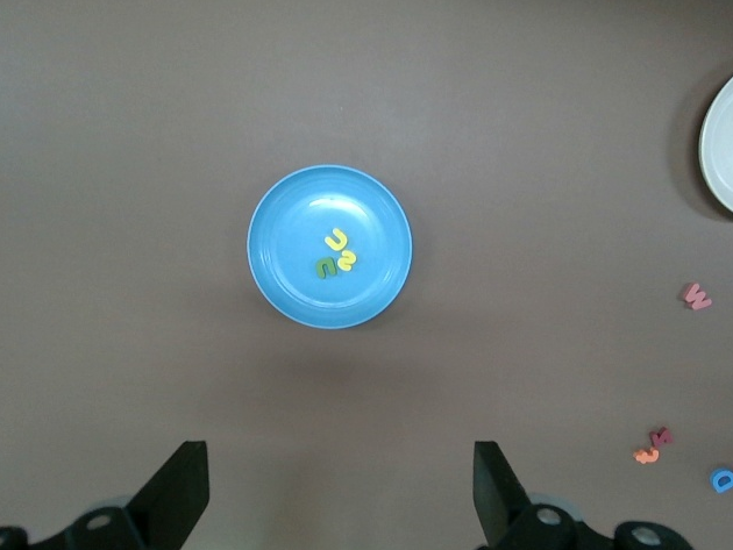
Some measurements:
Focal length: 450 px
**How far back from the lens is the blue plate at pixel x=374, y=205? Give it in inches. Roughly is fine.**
about 22 inches

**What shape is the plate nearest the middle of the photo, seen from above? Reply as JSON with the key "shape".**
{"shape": "round"}

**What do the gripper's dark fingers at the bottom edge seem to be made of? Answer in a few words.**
Black plastic, by the look

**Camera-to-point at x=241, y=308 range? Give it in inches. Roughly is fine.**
about 23 inches

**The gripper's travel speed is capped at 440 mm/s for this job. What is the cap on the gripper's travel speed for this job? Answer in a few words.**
440 mm/s

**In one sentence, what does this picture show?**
A gripper's two dark fingers point into a view of a plain greyish-brown surface with two plates, one only partly in view, and several small colourful letter-shaped pieces.

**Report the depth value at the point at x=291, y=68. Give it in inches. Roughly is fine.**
about 21 inches

